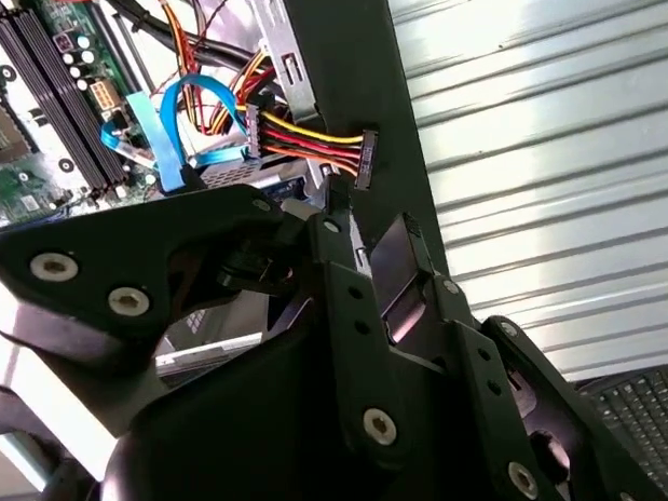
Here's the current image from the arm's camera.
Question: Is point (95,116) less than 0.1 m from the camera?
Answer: No

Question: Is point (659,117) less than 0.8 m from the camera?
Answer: Yes

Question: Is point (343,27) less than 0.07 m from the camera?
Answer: No

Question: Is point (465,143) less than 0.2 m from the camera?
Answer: No

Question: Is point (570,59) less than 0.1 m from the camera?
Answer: No

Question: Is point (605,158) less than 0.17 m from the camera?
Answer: No

